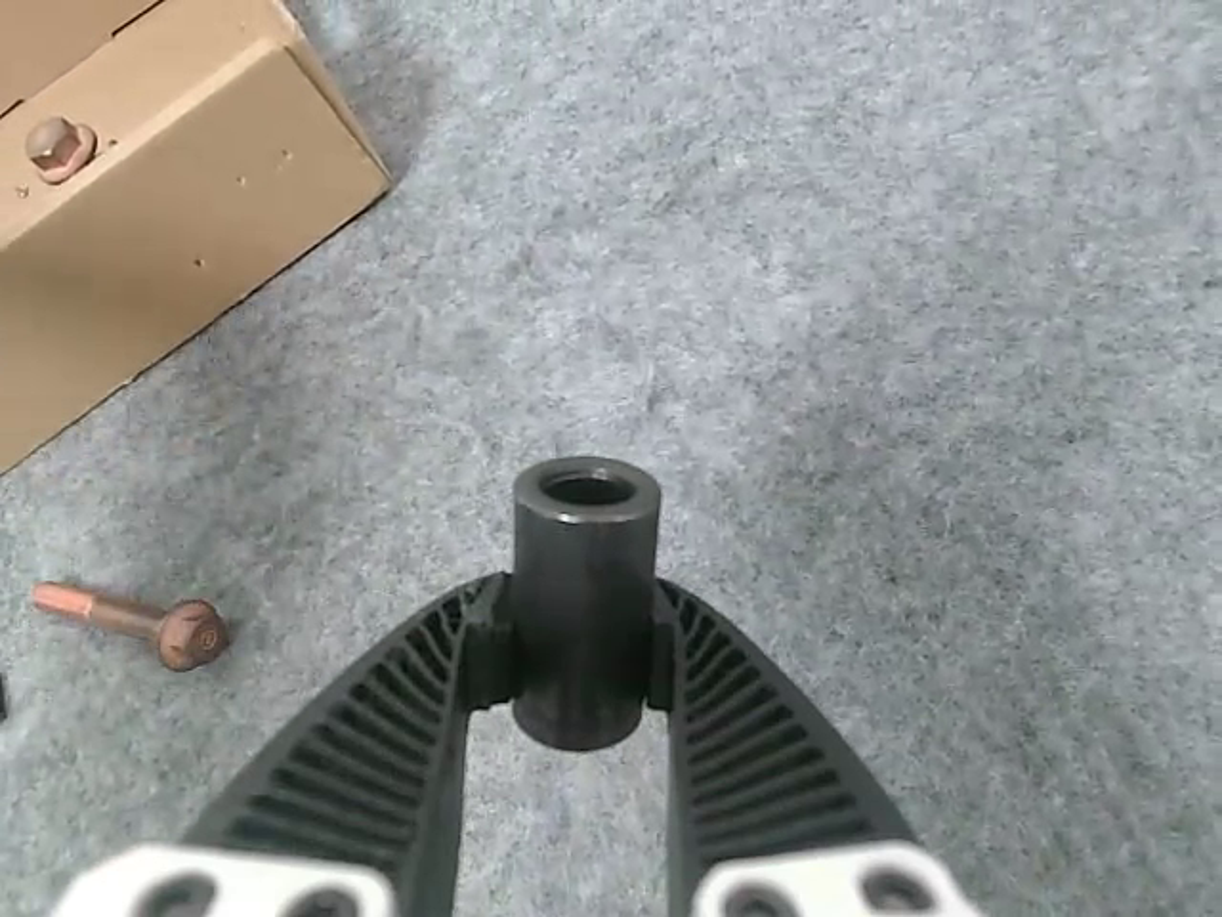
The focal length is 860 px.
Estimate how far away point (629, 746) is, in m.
0.219
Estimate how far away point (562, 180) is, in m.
0.292
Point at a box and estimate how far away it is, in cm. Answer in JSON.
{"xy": [172, 209], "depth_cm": 26.8}
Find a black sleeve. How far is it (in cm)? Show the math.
Position in the image: (583, 572)
Edge pixels: (577, 749), (588, 457)
Size in pixels = √((588 - 577)² + (749 - 457)²) = 292 px
True size ≈ 4.3 cm
Distance = focal length × true size / size in pixels = 860 × 4.3 / 292 = 12.7 cm
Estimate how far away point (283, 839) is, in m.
0.081
